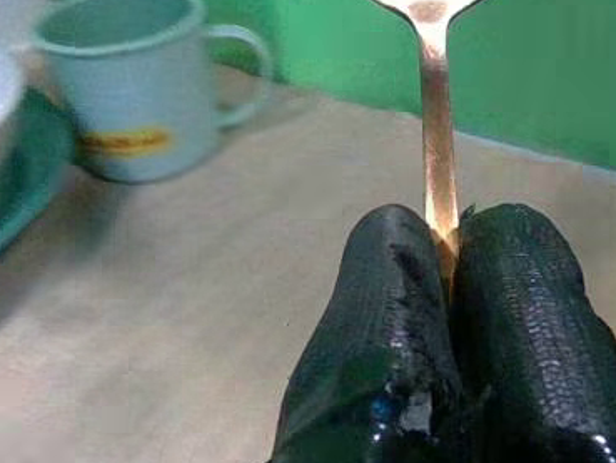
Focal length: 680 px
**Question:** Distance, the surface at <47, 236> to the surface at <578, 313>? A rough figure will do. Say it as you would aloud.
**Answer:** Thirty-three centimetres

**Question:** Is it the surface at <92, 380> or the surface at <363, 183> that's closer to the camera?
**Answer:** The surface at <92, 380>

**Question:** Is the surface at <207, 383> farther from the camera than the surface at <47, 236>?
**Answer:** No

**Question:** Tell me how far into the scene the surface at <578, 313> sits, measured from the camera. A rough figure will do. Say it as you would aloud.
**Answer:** Seven centimetres

